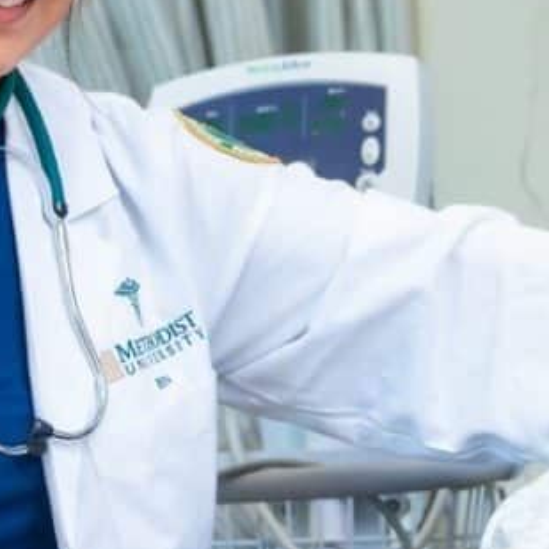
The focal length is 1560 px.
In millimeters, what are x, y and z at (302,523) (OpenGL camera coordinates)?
(31, -262, -1671)

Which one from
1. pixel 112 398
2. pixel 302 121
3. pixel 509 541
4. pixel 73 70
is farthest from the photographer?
pixel 73 70

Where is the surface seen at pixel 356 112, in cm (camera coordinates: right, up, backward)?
(9, 19, -179)

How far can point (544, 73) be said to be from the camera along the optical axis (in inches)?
92.3

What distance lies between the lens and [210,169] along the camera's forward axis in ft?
4.41

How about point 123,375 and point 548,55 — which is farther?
point 548,55

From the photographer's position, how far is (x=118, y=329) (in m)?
1.22

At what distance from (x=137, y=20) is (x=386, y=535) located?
1.01 meters

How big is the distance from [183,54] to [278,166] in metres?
0.96

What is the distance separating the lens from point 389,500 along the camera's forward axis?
4.53 ft

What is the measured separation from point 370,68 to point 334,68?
5 centimetres

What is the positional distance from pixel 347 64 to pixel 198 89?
19cm

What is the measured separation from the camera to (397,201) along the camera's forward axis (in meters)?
1.37

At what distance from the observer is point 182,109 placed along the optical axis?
1889 millimetres

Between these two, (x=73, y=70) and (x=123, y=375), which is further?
(x=73, y=70)

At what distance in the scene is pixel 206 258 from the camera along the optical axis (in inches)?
52.6

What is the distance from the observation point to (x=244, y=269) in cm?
134

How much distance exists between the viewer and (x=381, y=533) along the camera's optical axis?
154 cm

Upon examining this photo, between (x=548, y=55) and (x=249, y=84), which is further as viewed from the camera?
(x=548, y=55)

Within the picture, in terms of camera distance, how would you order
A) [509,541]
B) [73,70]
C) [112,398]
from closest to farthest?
[509,541] < [112,398] < [73,70]

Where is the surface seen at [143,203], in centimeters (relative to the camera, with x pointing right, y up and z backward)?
(-11, 6, -130)

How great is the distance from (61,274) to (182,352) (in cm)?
11

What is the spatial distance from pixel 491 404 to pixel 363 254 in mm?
166
